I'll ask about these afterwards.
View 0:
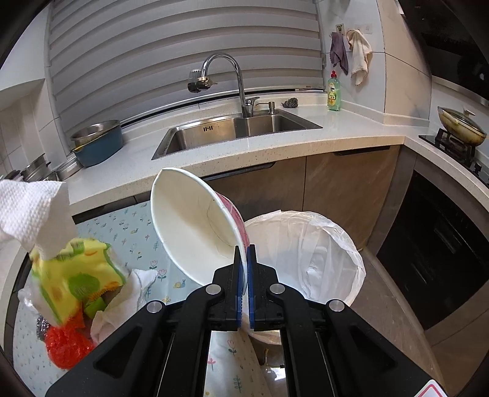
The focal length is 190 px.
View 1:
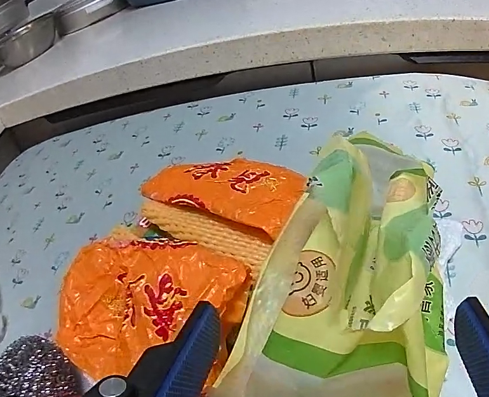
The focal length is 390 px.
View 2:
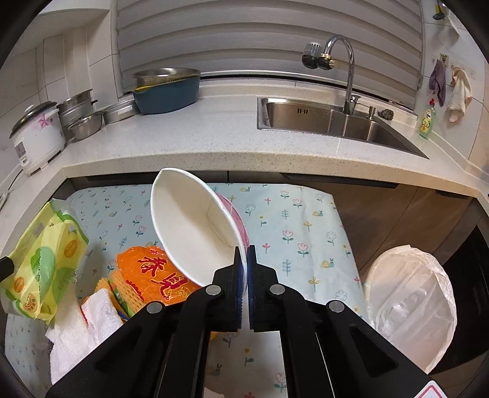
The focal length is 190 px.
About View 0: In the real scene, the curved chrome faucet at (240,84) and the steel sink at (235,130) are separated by 9.3 inches, point to point.
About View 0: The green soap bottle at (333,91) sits 30.3 inches from the camera.
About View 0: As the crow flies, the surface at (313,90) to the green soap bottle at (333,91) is 9.2 inches.
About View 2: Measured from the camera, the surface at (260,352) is 6.0 inches away.
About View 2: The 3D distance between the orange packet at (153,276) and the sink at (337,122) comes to 33.2 inches.
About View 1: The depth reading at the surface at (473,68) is 15.6 inches.
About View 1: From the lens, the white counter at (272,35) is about 16.4 inches away.
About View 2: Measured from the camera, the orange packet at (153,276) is 6.8 inches away.
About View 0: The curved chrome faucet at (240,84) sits 29.0 inches from the camera.
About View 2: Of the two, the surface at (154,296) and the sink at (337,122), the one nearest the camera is the surface at (154,296).
